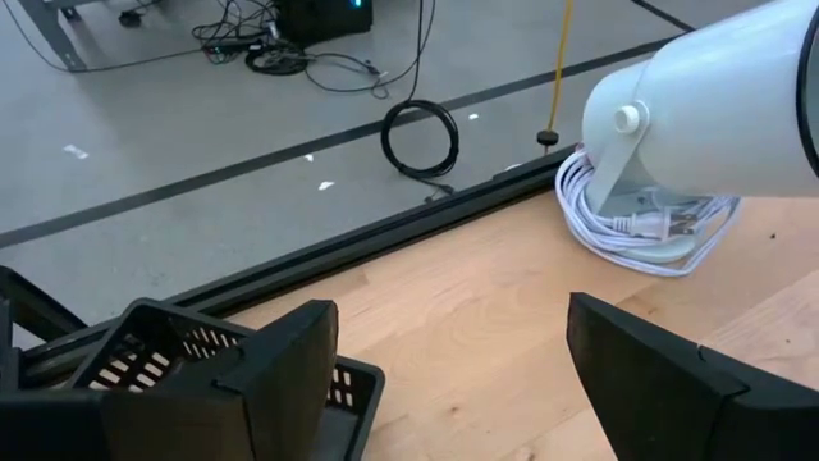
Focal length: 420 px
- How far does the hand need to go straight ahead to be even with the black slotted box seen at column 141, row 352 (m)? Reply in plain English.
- Along the tool axis, the black slotted box seen at column 141, row 352 sits beyond the tool tip by 0.113 m.
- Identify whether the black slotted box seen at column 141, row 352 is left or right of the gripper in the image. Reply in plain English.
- To line up with the black slotted box seen at column 141, row 352, the gripper must shift left.
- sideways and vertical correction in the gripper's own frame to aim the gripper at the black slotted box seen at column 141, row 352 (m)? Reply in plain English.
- The sideways and vertical offset from the gripper's axis to the black slotted box seen at column 141, row 352 is 0.175 m left and 0.097 m down.
